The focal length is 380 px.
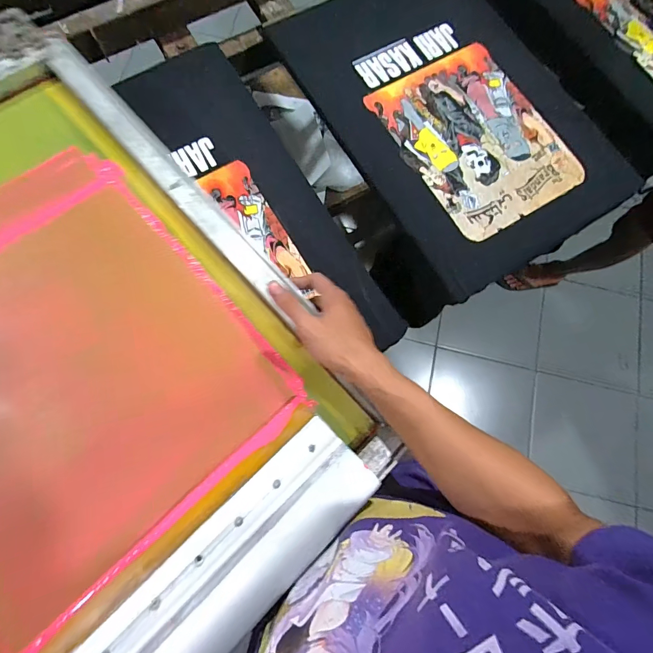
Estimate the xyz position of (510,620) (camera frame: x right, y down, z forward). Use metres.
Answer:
(0.095, 0.151, 0.211)

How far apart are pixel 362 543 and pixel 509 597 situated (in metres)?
0.15

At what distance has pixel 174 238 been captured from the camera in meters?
0.47

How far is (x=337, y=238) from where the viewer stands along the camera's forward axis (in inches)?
22.47

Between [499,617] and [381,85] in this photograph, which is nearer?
[499,617]

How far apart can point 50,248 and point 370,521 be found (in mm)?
496

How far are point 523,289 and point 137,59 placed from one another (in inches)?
58.45

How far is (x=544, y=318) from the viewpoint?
1525 millimetres

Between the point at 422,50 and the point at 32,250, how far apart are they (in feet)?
2.28

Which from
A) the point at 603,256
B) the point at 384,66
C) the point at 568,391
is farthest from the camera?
the point at 568,391

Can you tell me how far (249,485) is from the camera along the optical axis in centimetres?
40.5

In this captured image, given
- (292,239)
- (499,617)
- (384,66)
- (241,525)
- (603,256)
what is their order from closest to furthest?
1. (499,617)
2. (241,525)
3. (292,239)
4. (384,66)
5. (603,256)

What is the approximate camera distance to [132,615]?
363 millimetres

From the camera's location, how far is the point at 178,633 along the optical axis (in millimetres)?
348

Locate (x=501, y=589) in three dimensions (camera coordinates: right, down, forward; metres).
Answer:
(0.100, 0.149, 0.232)

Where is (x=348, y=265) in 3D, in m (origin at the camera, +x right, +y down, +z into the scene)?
(0.033, -0.094, 0.569)

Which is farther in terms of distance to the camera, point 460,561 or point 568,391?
point 568,391

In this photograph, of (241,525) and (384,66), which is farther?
(384,66)

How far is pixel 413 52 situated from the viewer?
63.9cm

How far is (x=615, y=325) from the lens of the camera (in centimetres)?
155.8

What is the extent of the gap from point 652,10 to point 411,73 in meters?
0.50

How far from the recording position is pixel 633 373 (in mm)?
1532

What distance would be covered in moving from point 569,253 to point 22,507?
1.57 metres
